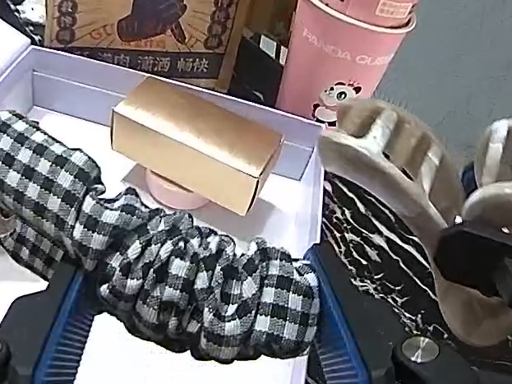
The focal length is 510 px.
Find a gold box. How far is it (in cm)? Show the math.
Location: (191, 141)
Edges: (117, 104), (267, 177)
Size in pixels = √((267 − 117)² + (177 − 104)²) = 167 px
True size ≈ 10.2 cm
Depth = focal length × true size ÷ size in pixels = 510 × 10.2 ÷ 167 = 31.1 cm
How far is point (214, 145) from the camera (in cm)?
30.0
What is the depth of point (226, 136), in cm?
30.6
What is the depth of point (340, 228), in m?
0.349
